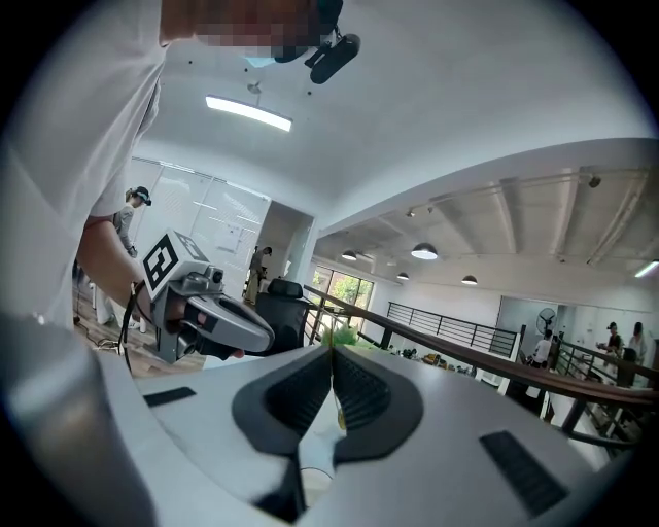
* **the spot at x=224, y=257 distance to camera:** 7.3 ft
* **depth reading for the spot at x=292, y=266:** 10.0 ft
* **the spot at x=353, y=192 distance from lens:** 7.4 ft
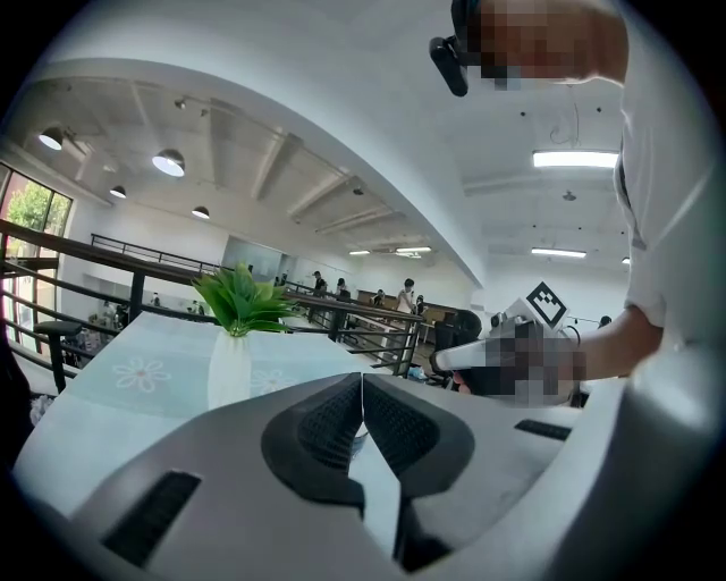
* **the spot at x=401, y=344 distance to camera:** 7.4 ft
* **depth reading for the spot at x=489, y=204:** 8.8 ft
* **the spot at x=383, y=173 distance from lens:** 4.5 ft
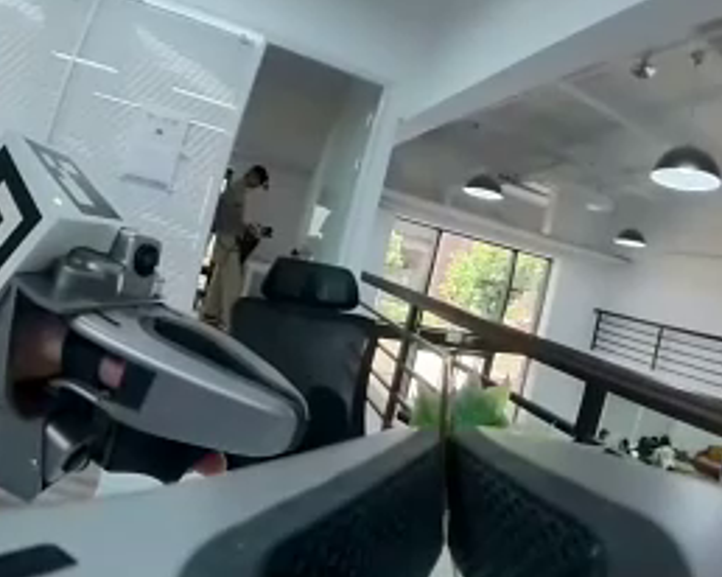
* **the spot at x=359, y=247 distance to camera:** 9.5 ft
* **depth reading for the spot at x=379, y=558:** 0.3 ft
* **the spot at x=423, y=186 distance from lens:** 15.1 ft
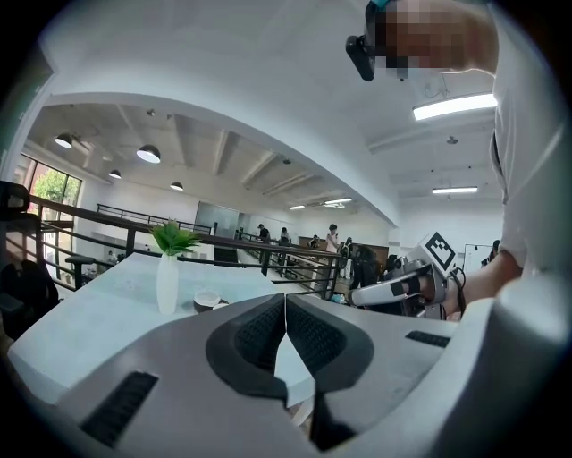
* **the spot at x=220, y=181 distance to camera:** 15.5 ft
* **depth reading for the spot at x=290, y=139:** 4.8 ft
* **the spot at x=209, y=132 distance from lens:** 9.5 ft
